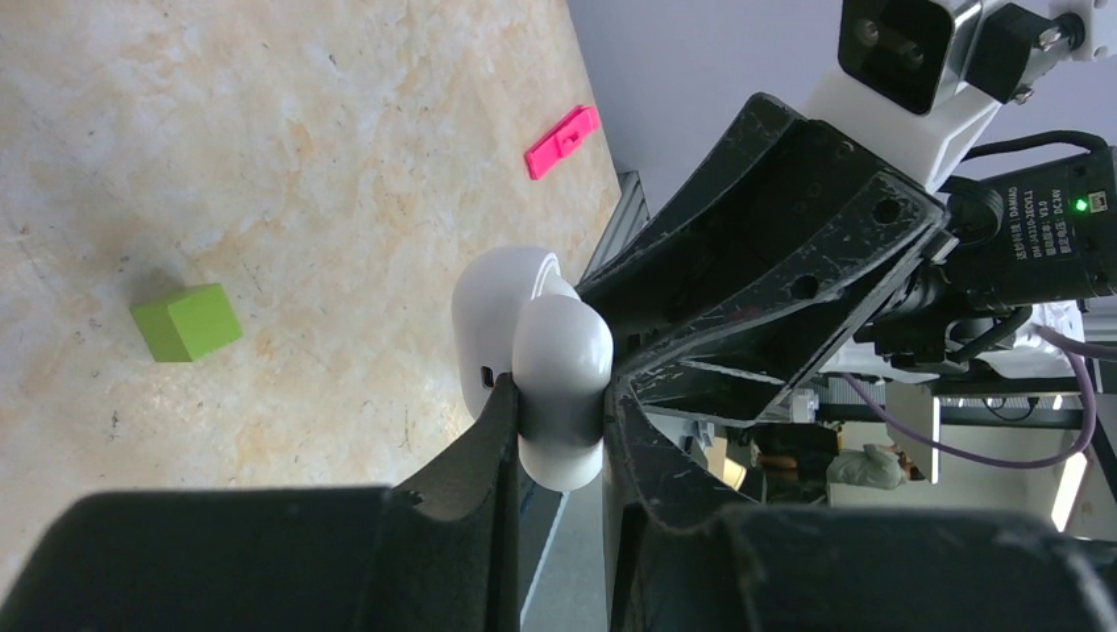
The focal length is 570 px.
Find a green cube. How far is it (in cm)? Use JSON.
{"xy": [187, 323], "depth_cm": 22.7}
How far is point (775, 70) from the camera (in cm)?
66.3
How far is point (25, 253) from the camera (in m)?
0.20
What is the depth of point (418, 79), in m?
0.40
